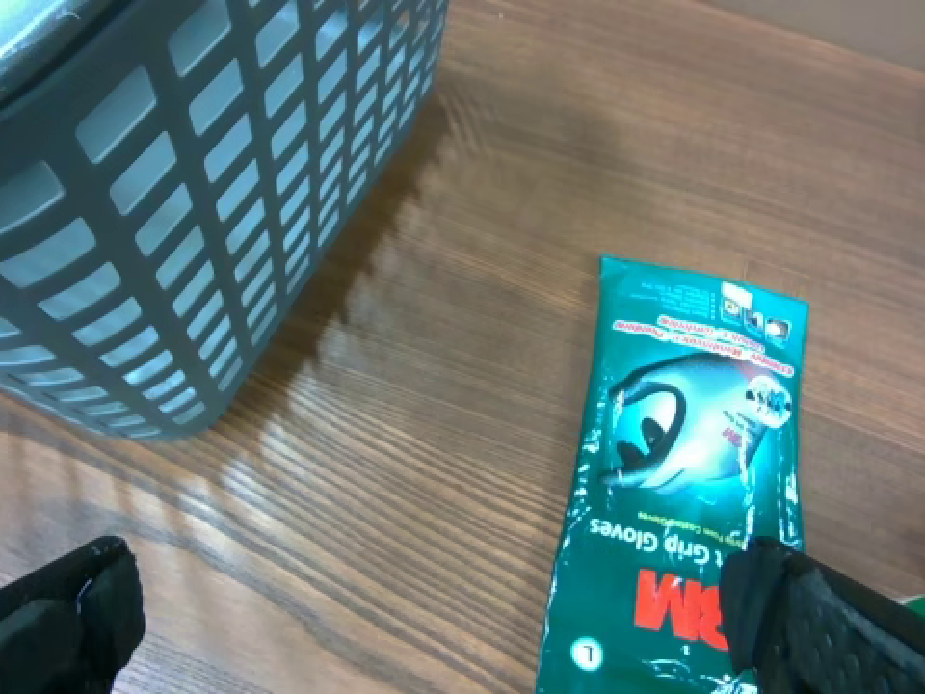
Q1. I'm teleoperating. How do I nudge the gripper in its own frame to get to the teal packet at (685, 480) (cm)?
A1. The hand-frame displacement from the fingertips to the teal packet at (685, 480) is 13.9 centimetres to the right, 15.2 centimetres down and 21.5 centimetres forward.

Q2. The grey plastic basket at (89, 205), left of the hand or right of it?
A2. From the hand's current position, the grey plastic basket at (89, 205) is to the left.

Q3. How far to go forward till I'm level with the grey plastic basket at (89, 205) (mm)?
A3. Along the tool axis, the grey plastic basket at (89, 205) sits beyond the tool tip by 94 millimetres.

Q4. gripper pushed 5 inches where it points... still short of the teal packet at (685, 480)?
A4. yes

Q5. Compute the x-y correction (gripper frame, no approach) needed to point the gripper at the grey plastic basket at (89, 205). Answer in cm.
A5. The sideways and vertical offset from the gripper's axis to the grey plastic basket at (89, 205) is 9.3 centimetres to the left and 3.4 centimetres up.

